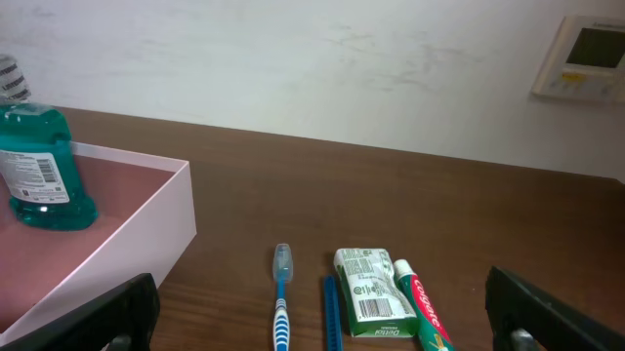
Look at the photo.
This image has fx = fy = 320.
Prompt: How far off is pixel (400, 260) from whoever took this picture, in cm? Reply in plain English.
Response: Pixel (400, 260) sits 32.3 cm from the camera.

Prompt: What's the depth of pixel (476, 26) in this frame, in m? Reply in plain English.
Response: Pixel (476, 26) appears at a camera distance of 0.503 m.

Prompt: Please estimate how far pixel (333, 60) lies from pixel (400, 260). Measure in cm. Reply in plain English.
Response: In the real scene, pixel (333, 60) and pixel (400, 260) are separated by 36.9 cm, point to point.

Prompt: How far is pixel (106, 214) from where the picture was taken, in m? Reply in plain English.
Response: Relative to the camera, pixel (106, 214) sits at a depth of 0.358 m.

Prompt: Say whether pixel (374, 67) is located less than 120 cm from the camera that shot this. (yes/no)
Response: yes

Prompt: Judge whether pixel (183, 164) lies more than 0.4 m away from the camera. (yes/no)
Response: no

